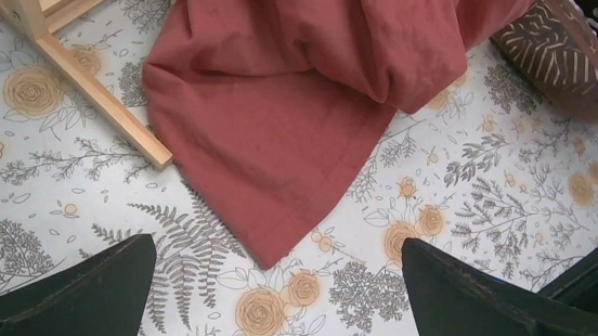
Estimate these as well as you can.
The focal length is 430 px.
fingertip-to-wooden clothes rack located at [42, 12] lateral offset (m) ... left: 0.16
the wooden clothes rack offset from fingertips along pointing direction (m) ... 0.19
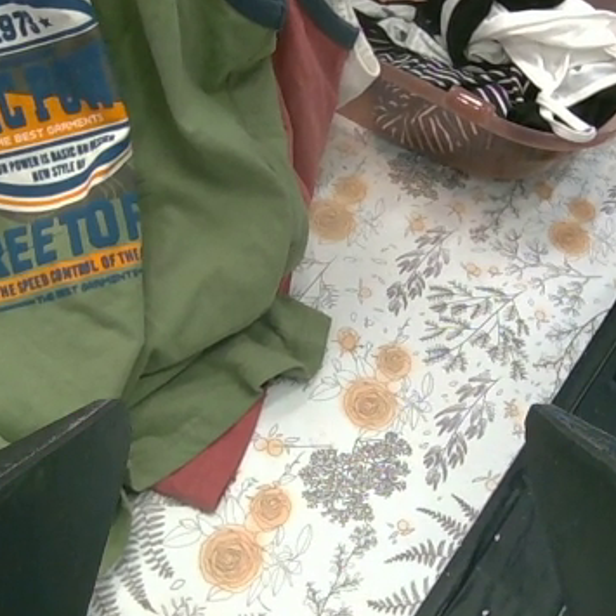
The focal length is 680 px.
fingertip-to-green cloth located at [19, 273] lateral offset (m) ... left: 0.19
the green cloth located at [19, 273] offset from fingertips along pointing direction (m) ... 0.21
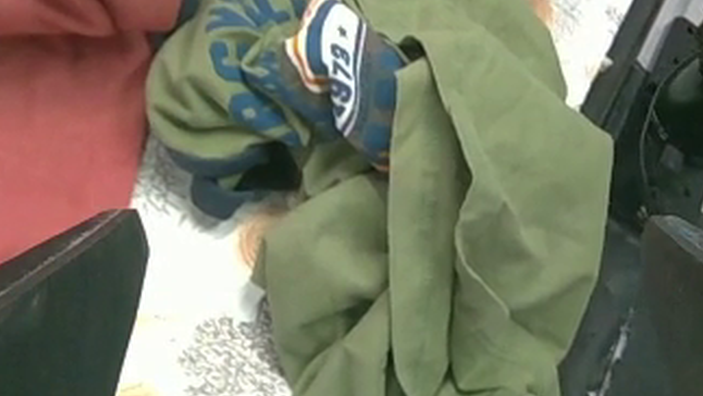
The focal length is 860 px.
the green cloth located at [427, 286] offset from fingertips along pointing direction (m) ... 0.10
